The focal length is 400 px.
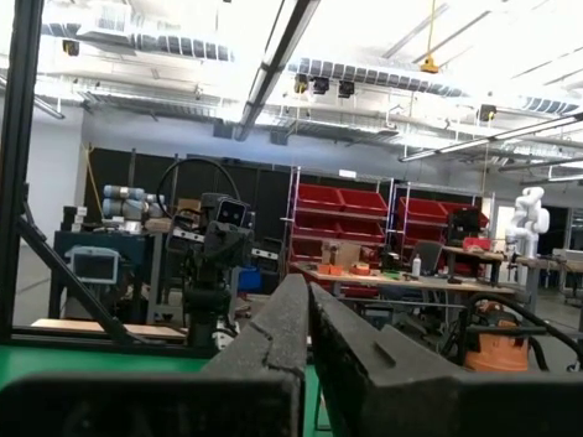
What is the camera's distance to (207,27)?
3.568 m

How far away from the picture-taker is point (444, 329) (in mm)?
3530

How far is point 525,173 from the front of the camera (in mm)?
5295

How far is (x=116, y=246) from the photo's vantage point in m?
2.582

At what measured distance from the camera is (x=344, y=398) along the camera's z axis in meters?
0.073

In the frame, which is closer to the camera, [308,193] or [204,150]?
[308,193]

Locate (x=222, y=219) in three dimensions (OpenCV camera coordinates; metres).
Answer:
(-0.116, 0.002, 0.657)

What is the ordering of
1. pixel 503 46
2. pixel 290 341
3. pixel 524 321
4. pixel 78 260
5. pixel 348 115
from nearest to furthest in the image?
pixel 290 341
pixel 78 260
pixel 524 321
pixel 503 46
pixel 348 115

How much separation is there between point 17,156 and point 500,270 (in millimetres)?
3986

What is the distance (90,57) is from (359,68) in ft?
9.267

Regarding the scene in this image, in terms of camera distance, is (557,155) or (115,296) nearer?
(115,296)

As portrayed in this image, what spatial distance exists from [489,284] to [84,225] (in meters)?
3.230

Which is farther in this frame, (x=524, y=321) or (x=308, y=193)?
(x=308, y=193)

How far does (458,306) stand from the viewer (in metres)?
3.241

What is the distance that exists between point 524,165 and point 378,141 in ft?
5.945

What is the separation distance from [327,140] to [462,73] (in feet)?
5.392

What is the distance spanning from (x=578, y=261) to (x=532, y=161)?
6.861 ft

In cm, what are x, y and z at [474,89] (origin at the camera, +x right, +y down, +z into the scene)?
(181.1, -128.1, 410.5)

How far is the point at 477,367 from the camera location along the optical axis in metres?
2.882

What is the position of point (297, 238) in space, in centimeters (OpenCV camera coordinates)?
(4.9, 18.6, 378.0)

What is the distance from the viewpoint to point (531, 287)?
3308 millimetres

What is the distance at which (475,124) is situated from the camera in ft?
15.993

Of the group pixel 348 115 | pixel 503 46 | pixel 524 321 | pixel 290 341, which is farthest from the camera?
pixel 348 115
